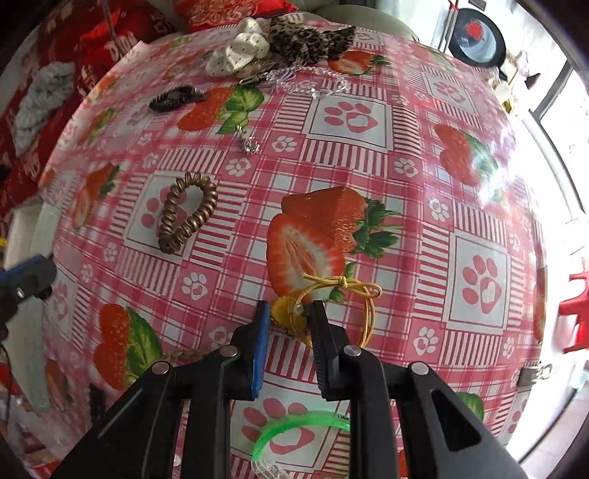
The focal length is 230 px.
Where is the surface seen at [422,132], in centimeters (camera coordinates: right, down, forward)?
(12.3, -10.9, 16.1)

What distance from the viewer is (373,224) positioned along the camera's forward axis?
0.465 ft

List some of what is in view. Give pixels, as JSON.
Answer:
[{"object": "gold elastic tie", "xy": [333, 299]}]

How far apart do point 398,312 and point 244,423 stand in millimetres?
122

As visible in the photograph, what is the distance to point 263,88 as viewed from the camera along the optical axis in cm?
19.0

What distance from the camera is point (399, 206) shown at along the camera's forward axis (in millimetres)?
143

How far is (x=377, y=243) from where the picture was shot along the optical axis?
138 millimetres

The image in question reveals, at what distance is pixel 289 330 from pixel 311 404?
5.1cm

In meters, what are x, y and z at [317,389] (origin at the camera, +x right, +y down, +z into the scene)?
(0.018, 0.083, 0.117)

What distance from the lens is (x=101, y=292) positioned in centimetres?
14.6

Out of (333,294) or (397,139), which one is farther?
(397,139)

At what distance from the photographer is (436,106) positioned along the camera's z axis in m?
0.171

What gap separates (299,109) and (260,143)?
5.3cm

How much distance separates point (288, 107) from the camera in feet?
0.585

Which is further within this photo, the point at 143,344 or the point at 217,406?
the point at 143,344

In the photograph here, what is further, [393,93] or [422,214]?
[393,93]

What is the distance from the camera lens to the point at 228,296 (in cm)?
13.8

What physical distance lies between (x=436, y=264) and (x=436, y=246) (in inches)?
0.50
